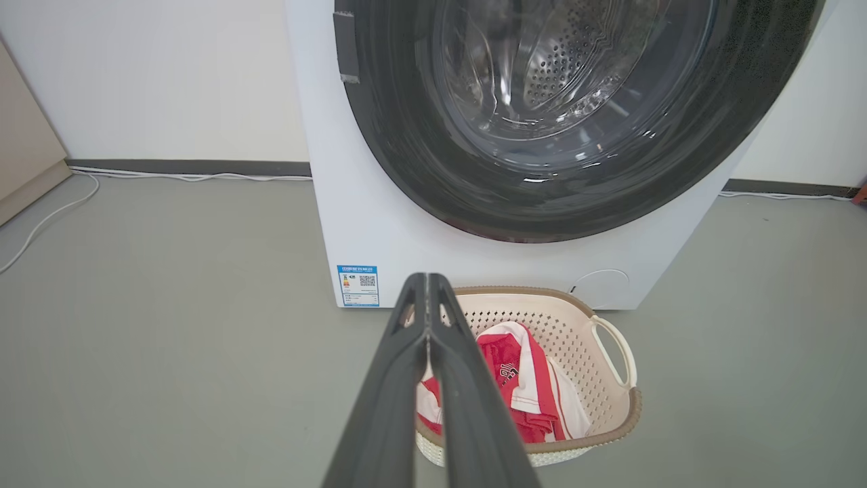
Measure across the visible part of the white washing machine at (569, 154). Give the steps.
Actual span ≈ 59.1 cm
Opposite edges: (309, 154), (742, 154)
Span in the image = 742 − 309 = 433 px
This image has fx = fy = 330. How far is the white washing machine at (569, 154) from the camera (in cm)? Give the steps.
Distance from the camera = focal length × actual span / span in the image = 330 × 59.1 / 433 = 45.0 cm
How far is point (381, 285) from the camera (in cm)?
59.8
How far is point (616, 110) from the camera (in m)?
0.431
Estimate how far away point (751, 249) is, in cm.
86.3
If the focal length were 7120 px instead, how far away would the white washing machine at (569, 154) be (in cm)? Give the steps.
Distance from the camera = focal length × actual span / span in the image = 7120 × 59.1 / 433 = 971.8 cm
